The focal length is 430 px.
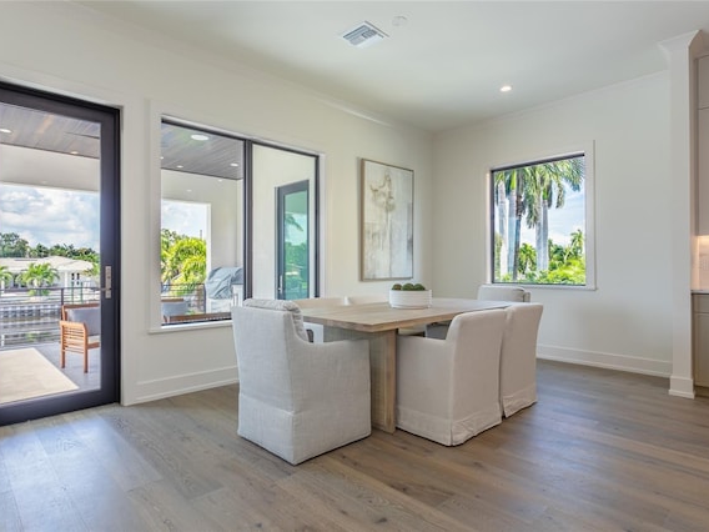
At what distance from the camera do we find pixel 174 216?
3.60 meters

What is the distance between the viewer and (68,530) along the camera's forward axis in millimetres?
1665

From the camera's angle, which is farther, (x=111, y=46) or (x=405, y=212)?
(x=405, y=212)

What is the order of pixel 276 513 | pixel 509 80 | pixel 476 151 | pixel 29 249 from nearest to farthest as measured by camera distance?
pixel 276 513, pixel 29 249, pixel 509 80, pixel 476 151

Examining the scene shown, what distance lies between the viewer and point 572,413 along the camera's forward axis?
3048 mm

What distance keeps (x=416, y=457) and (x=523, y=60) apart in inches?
135

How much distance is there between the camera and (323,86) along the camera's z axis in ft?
14.3

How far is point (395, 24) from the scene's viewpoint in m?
3.22

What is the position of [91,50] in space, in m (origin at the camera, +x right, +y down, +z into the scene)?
(-1.89, -1.55, 3.03)

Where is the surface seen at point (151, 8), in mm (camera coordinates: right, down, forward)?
(-1431, -1817, 2981)

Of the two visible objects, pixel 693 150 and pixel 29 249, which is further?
pixel 693 150

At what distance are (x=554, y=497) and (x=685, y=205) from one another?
2.85 metres

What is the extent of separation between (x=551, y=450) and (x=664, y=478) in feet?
1.69

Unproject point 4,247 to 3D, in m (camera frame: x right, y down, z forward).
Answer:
(-2.32, -0.12, 2.78)

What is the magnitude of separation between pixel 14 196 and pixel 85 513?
2175mm

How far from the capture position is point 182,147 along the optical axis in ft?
12.2

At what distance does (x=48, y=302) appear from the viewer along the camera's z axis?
9.78 ft

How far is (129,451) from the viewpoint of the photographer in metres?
2.38

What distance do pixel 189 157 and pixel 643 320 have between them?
4545 millimetres

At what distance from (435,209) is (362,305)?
3.06m

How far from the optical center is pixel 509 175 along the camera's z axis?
210 inches

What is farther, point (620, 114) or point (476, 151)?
point (476, 151)

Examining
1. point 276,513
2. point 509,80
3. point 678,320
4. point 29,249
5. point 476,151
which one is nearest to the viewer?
point 276,513
